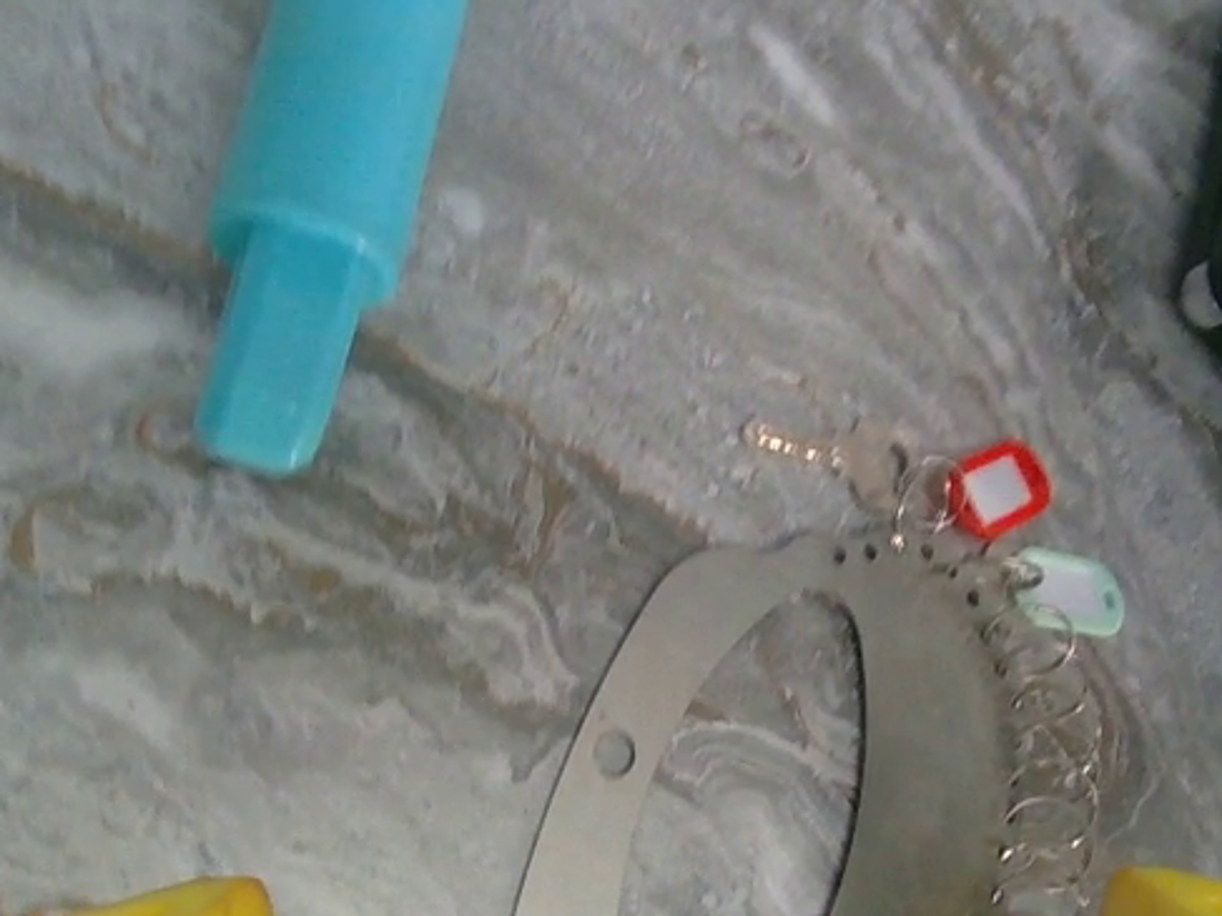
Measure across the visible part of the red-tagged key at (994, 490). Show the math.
Real size ≈ 2.3 cm
Endpoints: (976, 453), (1013, 527)
Size in pixels = √((1013 − 976)² + (527 − 453)²) = 83 px
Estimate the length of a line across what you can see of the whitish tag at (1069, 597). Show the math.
Real size ≈ 2.2 cm
Endpoints: (1063, 629), (1078, 555)
Size in pixels = √((1078 − 1063)² + (629 − 555)²) = 76 px
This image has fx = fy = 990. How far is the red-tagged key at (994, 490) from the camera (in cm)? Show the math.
Distance from the camera = focal length × real size ÷ size in pixels = 990 × 2.3 ÷ 83 = 27.4 cm
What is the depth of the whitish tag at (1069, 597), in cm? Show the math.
Distance from the camera = focal length × real size ÷ size in pixels = 990 × 2.2 ÷ 76 = 28.7 cm
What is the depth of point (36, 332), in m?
0.160
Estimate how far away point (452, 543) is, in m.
0.189
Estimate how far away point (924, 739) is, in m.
0.239
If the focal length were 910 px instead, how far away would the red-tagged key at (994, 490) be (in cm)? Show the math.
Distance from the camera = focal length × real size ÷ size in pixels = 910 × 2.3 ÷ 83 = 25.2 cm
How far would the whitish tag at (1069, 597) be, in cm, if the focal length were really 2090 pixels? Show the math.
Distance from the camera = focal length × real size ÷ size in pixels = 2090 × 2.2 ÷ 76 = 60.5 cm
